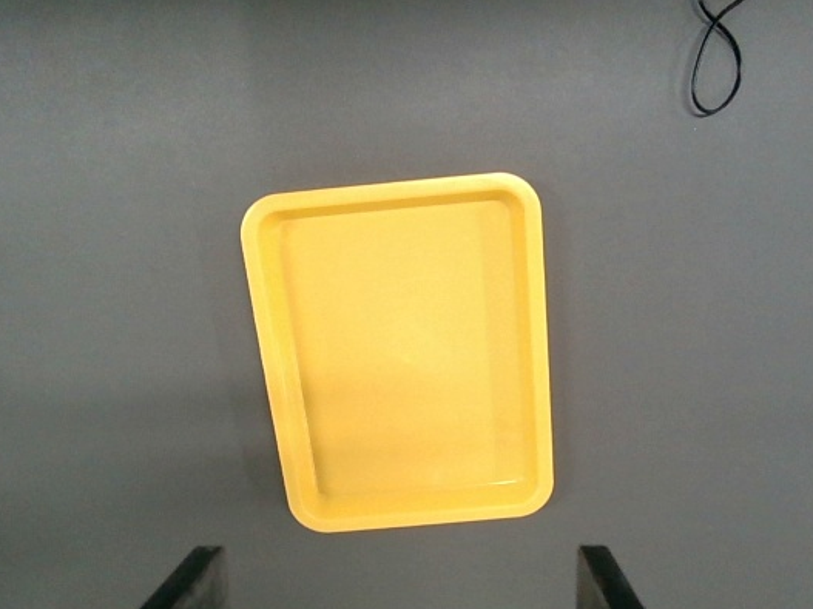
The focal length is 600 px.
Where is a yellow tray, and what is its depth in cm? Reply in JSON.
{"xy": [400, 292], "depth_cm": 56.5}
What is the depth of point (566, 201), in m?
0.54
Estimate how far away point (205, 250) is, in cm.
55.9
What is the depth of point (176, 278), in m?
0.57
